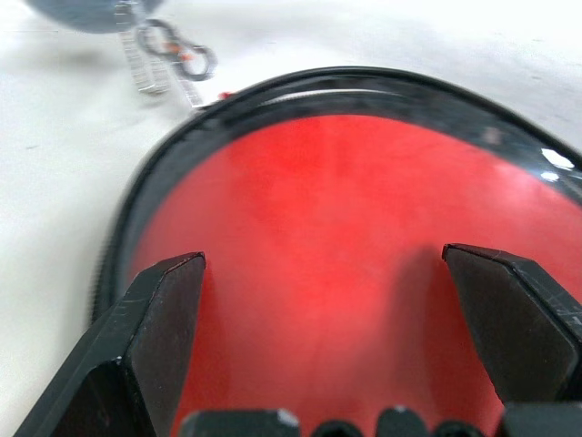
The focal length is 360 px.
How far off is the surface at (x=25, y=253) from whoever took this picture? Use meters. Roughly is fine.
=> ~0.12m
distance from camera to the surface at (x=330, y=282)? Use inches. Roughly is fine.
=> ~4in
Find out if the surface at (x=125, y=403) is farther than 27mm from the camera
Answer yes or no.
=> Yes
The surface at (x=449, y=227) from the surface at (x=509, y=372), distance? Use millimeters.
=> ~56mm
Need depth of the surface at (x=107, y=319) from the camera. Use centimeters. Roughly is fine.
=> ~6cm
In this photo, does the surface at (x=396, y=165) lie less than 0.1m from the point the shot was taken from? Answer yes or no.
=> No
